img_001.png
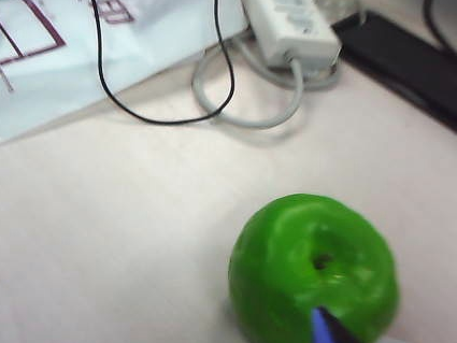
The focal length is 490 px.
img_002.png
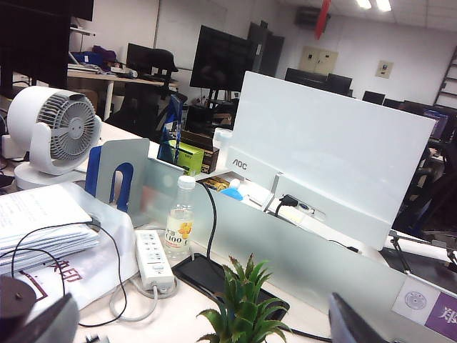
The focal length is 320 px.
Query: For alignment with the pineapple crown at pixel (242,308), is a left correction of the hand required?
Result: No
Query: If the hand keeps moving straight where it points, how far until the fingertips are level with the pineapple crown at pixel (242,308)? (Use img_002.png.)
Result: 0.14 meters
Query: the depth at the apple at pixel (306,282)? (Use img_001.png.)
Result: 0.21 meters
